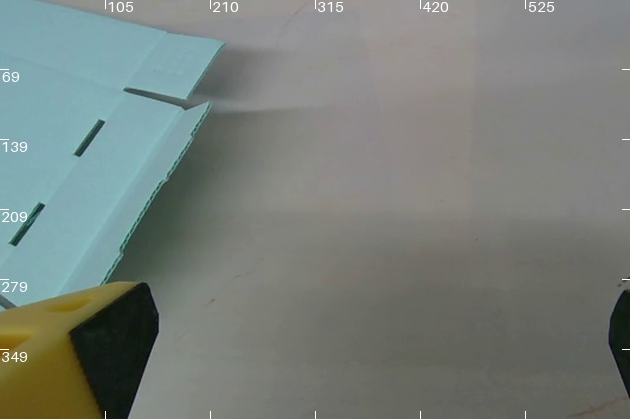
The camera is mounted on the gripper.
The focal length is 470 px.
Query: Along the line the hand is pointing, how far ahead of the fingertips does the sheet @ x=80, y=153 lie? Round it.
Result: ~12 centimeters
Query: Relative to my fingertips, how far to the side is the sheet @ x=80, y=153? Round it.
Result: Left 14 centimeters
